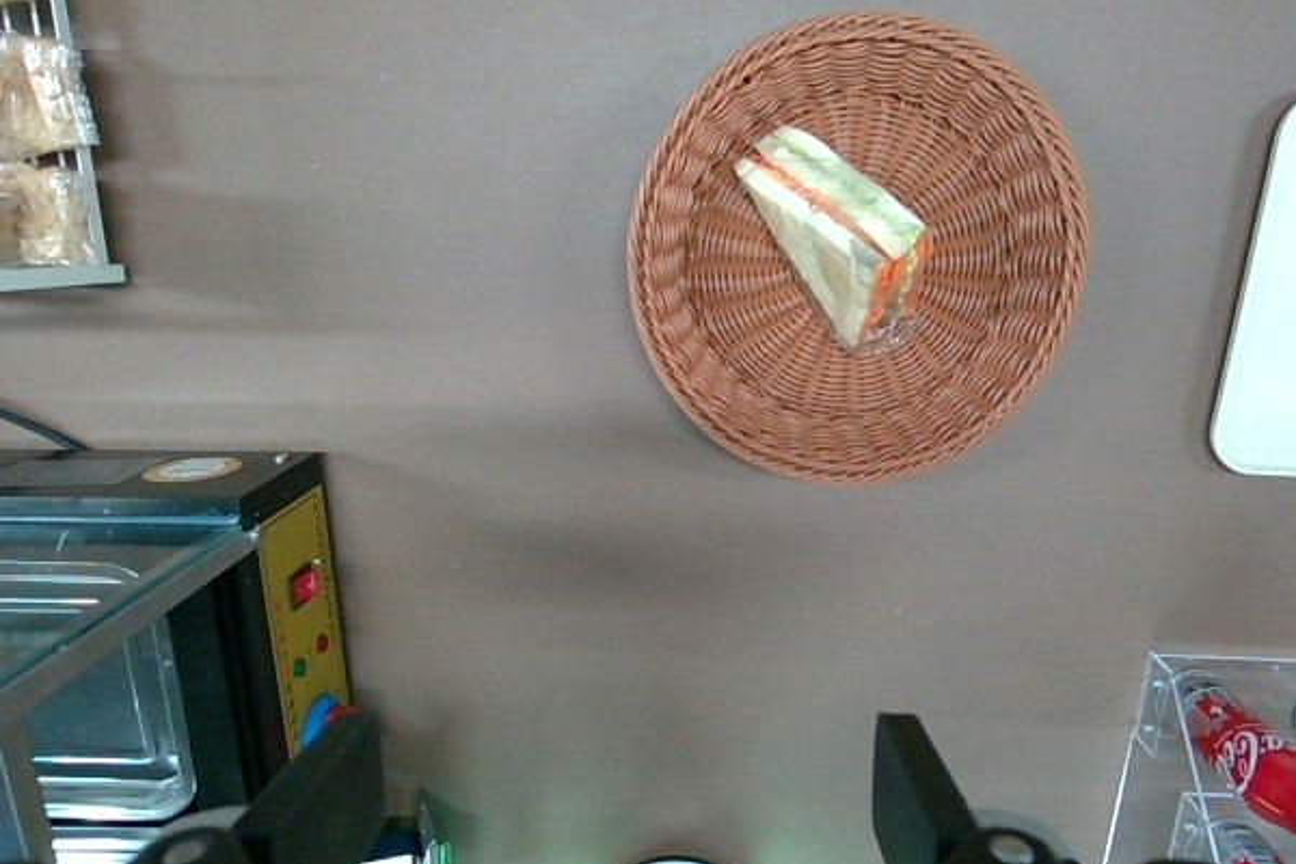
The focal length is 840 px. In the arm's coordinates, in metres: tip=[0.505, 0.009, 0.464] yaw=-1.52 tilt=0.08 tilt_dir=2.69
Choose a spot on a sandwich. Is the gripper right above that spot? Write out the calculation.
Sandwich: at (839, 236)
Going straight down, the gripper lands at: (700, 388)
Offset right in the image: about 0.082 m
Offset up in the image: about 0.098 m
Image right, in the arm's axes = (cos(yaw), sin(yaw)) = (cos(-1.52), sin(-1.52)) = (0.051, -0.999)
Image up, in the arm's axes = (-sin(yaw), cos(yaw)) = (0.999, 0.051)
Move = offset right * image right + offset up * image up = 0.082 * (0.051, -0.999) + 0.098 * (0.999, 0.051) = (0.102, -0.077) m
Goal = tip + move = (0.505, 0.009) + (0.102, -0.077) = (0.607, -0.068) m
Distance to move = sqrt(0.102^2 + (-0.077)^2) = 0.128 m
Lined up (within 0.02 m)? 0.128 >= 0.02, so no
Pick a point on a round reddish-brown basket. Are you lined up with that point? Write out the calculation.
Round reddish-brown basket: at (713, 370)
Going straight down, the gripper lands at: (700, 388)
Offset right in the image: about 0.009 m
Offset up in the image: about 0.010 m
Image right, in the arm's axes = (cos(yaw), sin(yaw)) = (cos(-1.52), sin(-1.52)) = (0.051, -0.999)
Image up, in the arm's axes = (-sin(yaw), cos(yaw)) = (0.999, 0.051)
Move = offset right * image right + offset up * image up = 0.009 * (0.051, -0.999) + 0.010 * (0.999, 0.051) = (0.010, -0.008) m
Goal = tip + move = (0.505, 0.009) + (0.010, -0.008) = (0.515, 0.001) m
Distance to move = sqrt(0.010^2 + (-0.008)^2) = 0.013 m
Lined up (within 0.02 m)? 0.013 < 0.02, so yes
